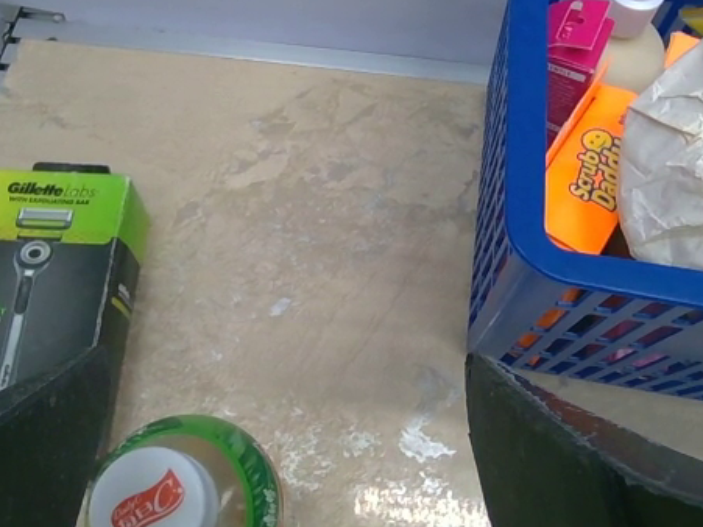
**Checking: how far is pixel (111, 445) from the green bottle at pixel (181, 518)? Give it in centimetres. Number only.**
24.0

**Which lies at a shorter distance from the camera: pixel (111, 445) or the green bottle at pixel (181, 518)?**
green bottle at pixel (181, 518)

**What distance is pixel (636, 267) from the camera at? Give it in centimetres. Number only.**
20.6

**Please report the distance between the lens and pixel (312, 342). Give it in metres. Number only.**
0.392

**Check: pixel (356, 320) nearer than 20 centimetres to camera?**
no

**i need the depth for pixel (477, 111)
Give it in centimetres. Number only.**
47.7

